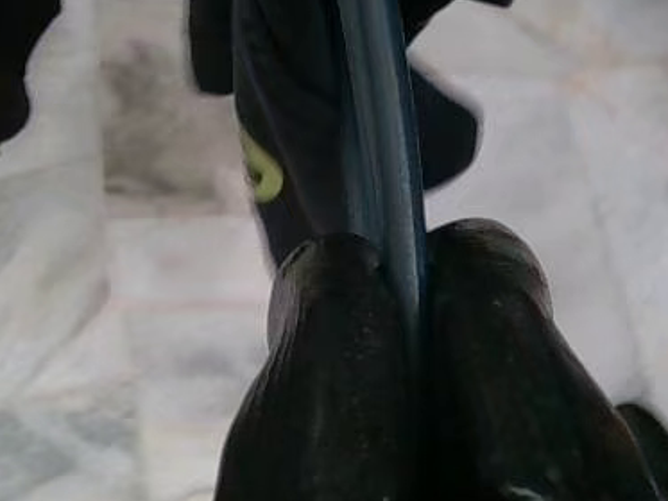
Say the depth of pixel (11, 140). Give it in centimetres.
97.6
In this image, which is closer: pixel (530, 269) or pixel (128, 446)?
pixel (530, 269)
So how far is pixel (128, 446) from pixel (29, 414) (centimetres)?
12.8
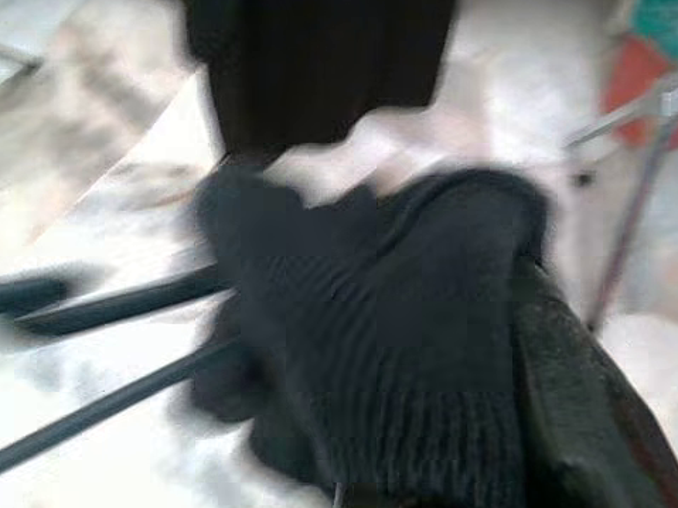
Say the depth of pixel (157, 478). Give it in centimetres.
76.9
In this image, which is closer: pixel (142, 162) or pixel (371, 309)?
pixel (371, 309)
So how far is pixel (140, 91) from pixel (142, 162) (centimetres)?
16.4
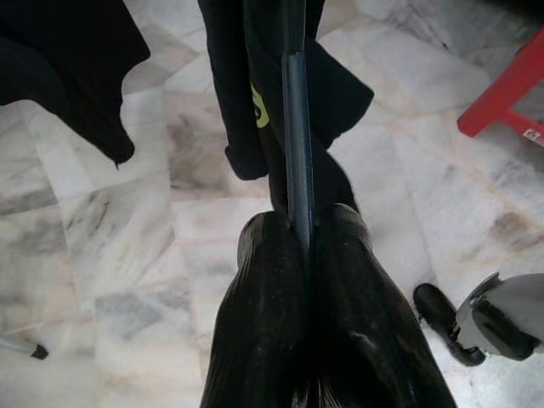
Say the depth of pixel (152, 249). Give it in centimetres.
89.4
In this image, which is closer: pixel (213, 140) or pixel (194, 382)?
pixel (194, 382)
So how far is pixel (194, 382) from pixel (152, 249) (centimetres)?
33.8
